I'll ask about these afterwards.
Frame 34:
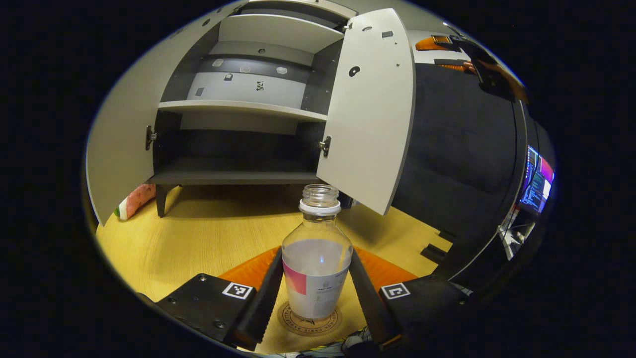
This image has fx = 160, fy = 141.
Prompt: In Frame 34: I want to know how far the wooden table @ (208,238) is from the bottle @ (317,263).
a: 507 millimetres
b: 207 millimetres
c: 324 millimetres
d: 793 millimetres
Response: c: 324 millimetres

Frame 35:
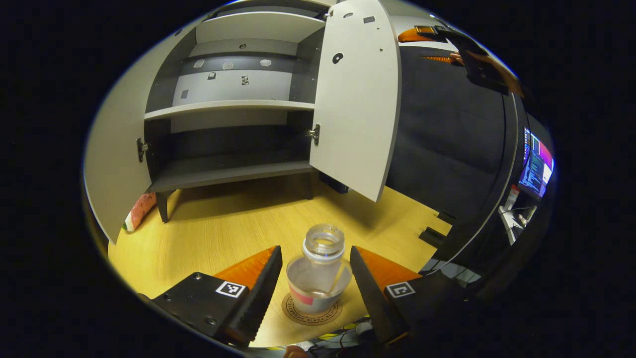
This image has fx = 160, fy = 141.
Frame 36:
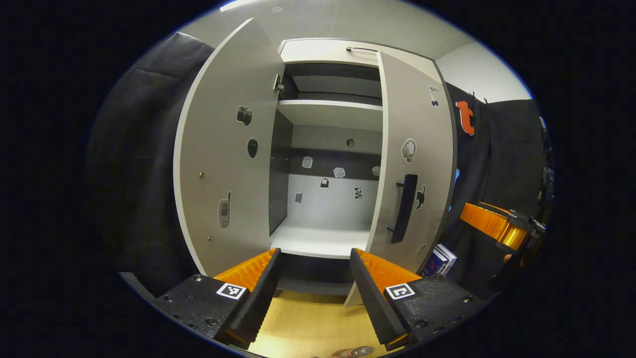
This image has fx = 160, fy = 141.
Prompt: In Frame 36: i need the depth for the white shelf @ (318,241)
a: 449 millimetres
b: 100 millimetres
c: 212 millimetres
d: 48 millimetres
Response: a: 449 millimetres

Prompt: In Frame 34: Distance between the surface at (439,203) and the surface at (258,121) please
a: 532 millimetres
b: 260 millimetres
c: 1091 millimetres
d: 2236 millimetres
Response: c: 1091 millimetres

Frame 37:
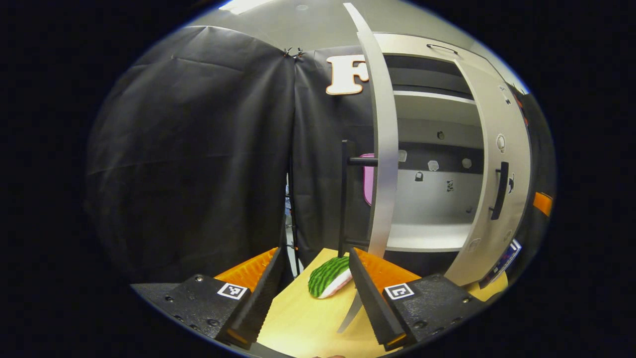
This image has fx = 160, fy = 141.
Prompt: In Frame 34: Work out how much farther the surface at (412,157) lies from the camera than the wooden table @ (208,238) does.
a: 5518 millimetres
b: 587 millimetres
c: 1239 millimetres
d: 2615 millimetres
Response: b: 587 millimetres

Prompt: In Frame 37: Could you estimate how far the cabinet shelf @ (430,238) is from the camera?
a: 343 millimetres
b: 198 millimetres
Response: a: 343 millimetres

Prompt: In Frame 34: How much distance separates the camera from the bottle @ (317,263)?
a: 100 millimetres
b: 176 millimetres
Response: a: 100 millimetres

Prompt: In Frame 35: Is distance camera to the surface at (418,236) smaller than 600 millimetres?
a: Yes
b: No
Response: a: Yes

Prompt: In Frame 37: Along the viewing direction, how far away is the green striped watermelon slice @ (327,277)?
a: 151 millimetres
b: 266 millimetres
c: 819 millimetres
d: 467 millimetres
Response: d: 467 millimetres

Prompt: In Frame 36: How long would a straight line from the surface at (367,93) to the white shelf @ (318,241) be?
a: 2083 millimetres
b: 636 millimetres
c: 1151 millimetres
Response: b: 636 millimetres

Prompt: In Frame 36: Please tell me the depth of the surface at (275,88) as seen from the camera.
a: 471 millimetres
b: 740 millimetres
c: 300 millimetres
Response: c: 300 millimetres

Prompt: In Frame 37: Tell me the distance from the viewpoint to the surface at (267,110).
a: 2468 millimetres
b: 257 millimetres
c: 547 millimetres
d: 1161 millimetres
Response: c: 547 millimetres

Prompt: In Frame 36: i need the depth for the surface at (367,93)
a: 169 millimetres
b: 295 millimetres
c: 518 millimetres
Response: c: 518 millimetres

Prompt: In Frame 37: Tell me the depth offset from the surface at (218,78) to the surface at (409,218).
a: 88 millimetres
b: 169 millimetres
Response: b: 169 millimetres

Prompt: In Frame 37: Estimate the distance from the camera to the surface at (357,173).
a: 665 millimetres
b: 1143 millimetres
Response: a: 665 millimetres

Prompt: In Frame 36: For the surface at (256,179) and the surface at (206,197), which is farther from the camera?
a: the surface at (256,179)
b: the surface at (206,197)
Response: a: the surface at (256,179)

